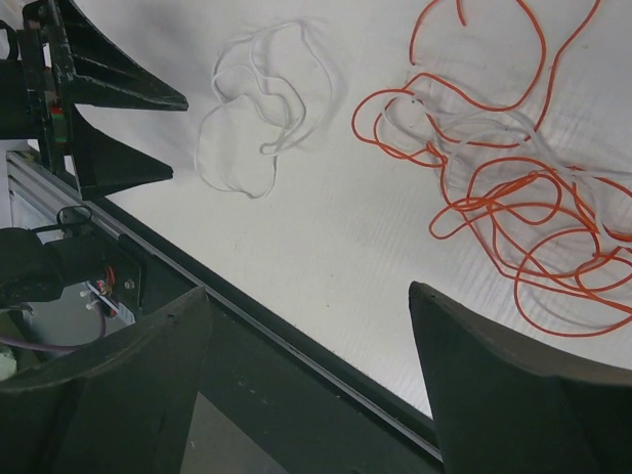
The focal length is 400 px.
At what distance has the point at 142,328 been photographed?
0.10m

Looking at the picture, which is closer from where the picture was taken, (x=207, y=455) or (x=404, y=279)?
(x=404, y=279)

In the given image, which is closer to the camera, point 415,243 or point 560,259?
point 560,259

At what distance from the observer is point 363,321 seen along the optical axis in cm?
33.0

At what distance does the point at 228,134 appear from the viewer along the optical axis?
374 mm

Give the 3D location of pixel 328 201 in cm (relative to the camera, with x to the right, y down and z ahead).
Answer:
(1.0, -2.9, 32.5)

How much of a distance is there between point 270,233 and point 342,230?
0.256 feet

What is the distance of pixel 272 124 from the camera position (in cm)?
34.2

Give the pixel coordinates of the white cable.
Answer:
(260, 147)

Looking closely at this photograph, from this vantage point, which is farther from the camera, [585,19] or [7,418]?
[585,19]

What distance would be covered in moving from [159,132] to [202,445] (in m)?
0.39

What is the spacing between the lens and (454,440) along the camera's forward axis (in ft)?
0.34

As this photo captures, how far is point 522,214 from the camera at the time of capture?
24.6 centimetres

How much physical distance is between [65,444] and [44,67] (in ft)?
1.00

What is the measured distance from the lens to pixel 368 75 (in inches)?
11.21

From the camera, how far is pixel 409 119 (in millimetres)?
274

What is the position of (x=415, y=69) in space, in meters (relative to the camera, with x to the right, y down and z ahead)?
(0.066, -0.111, 0.265)

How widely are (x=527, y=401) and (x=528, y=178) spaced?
192 mm
